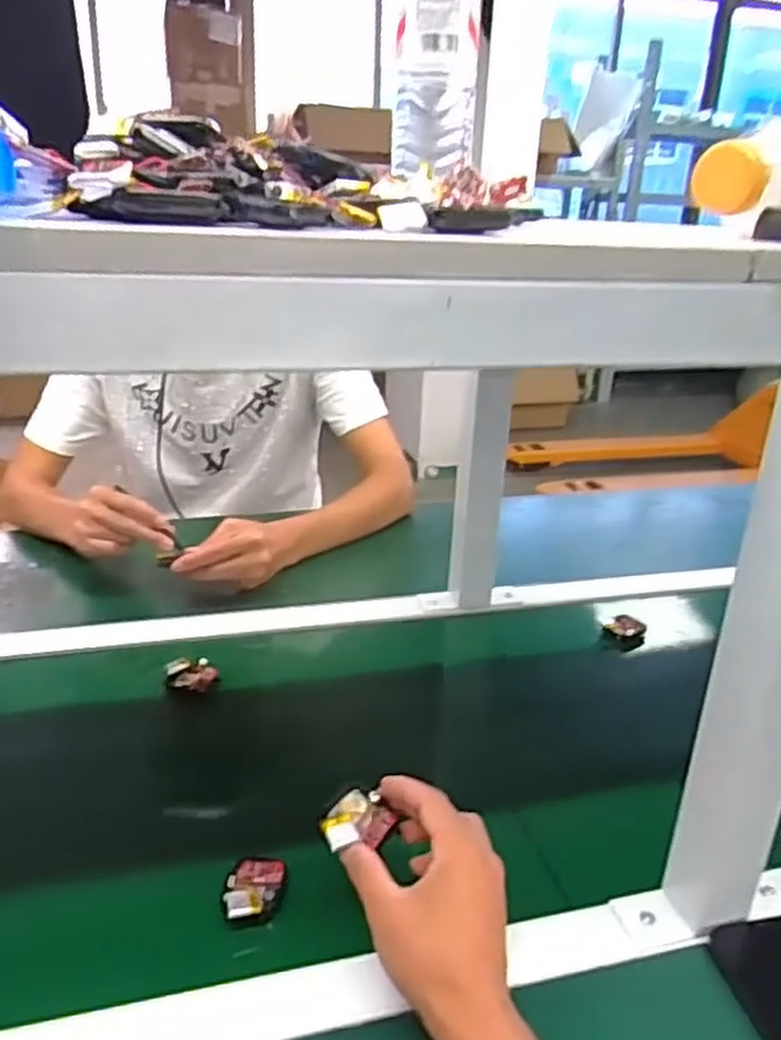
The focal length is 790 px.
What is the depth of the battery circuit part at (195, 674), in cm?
74.8
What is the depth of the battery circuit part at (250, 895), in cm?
52.0
